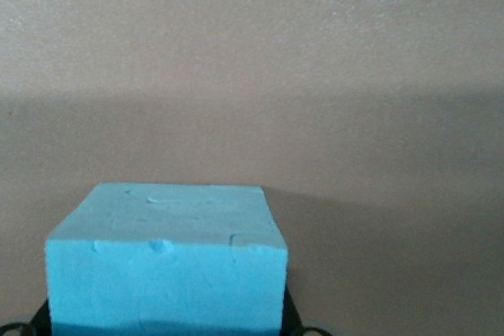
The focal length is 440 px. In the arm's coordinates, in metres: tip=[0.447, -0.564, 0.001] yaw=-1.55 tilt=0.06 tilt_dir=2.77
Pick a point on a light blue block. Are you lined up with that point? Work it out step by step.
Light blue block: at (165, 283)
Where the gripper would land: (174, 306)
Error right in the image ≈ 0.003 m
Error up in the image ≈ 0.033 m
Image right, in the arm's axes = (cos(yaw), sin(yaw)) = (cos(-1.55), sin(-1.55)) = (0.021, -1.000)
Image up, in the arm's axes = (-sin(yaw), cos(yaw)) = (1.000, 0.021)
Move = error right · image right + error up · image up = 0.003 · (0.021, -1.000) + 0.033 · (1.000, 0.021) = (0.033, -0.002) m
New position = tip + move = (0.447, -0.564) + (0.033, -0.002) = (0.480, -0.566) m
Length of the move = √(0.033² + (-0.002)²) = 0.033 m
Lined up (within 0.02 m)? 0.033 ≥ 0.02, so no
